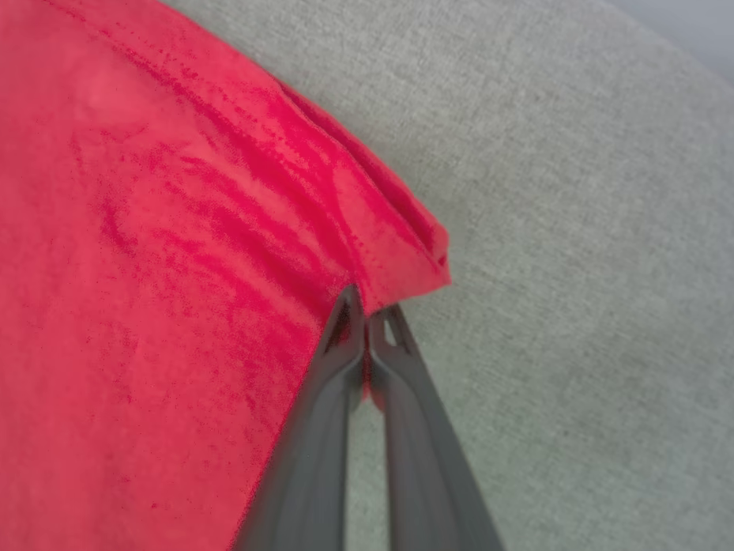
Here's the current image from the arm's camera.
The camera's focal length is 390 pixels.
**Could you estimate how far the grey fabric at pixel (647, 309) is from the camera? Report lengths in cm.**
Measured from the camera, the grey fabric at pixel (647, 309) is 15.1 cm away.

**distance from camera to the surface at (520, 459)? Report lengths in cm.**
The range from the camera to the surface at (520, 459) is 14.7 cm.

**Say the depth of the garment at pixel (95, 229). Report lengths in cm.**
The distance from the camera to the garment at pixel (95, 229) is 12.9 cm.

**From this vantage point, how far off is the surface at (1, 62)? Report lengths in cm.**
From where the picture was taken, the surface at (1, 62) is about 12.7 cm away.

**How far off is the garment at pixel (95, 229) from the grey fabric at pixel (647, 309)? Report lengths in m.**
The actual distance between the grey fabric at pixel (647, 309) and the garment at pixel (95, 229) is close to 0.206 m.

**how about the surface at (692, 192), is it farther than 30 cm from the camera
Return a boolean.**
false

